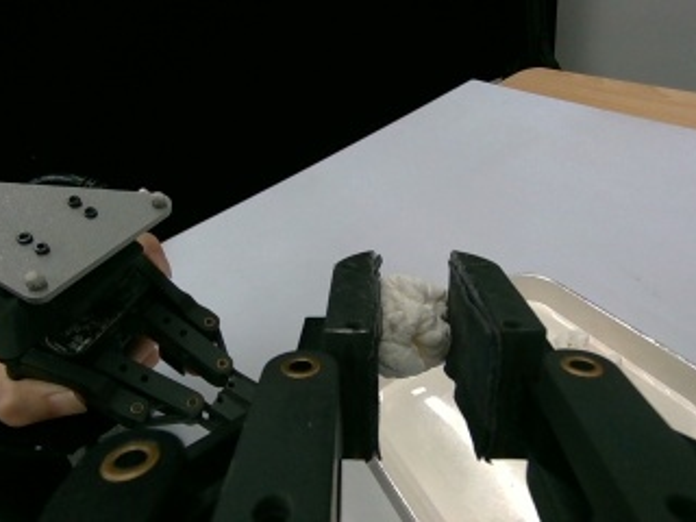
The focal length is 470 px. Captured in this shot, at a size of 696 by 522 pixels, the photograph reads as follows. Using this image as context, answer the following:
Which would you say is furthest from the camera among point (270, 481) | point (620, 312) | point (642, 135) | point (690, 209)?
point (642, 135)

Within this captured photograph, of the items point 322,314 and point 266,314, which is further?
point 266,314

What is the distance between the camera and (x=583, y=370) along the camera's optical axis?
6.7 cm

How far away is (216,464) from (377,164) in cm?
48.6

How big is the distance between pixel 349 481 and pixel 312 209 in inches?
11.72

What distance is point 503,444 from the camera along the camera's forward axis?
74mm

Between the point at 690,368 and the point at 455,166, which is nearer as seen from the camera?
the point at 690,368

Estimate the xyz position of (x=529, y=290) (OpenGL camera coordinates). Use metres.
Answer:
(0.117, -0.019, -0.299)

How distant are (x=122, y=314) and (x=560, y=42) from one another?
167.3cm

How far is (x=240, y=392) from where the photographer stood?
0.222 metres

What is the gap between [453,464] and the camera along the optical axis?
0.240m

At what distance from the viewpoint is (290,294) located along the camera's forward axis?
0.398 m

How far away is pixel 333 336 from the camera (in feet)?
0.241

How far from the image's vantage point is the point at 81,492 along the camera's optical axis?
0.173 ft

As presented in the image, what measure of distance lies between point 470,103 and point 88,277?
1.630 ft

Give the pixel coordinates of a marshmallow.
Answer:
(414,325)

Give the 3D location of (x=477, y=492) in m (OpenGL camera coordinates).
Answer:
(0.063, -0.112, -0.225)

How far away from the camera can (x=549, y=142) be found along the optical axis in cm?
44.4
